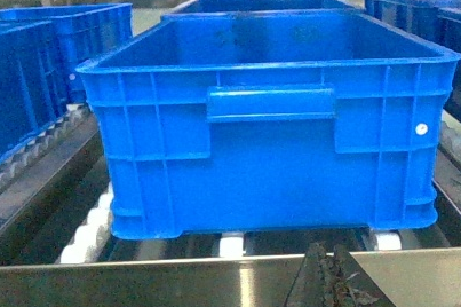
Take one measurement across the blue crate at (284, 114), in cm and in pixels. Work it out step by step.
Actual size: about 29.2 cm
Endpoints: (98, 122), (441, 108)
Size in the image = sqrt((441 - 98)^2 + (122 - 108)^2) = 343 px
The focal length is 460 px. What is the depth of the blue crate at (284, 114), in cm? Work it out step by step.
Depth = focal length * actual size / size in the image = 460 * 29.2 / 343 = 39.2 cm
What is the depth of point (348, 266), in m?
0.088
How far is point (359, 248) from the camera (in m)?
0.437
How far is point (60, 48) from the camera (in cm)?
82.0
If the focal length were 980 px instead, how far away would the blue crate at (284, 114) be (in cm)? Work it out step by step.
Depth = focal length * actual size / size in the image = 980 * 29.2 / 343 = 83.4 cm
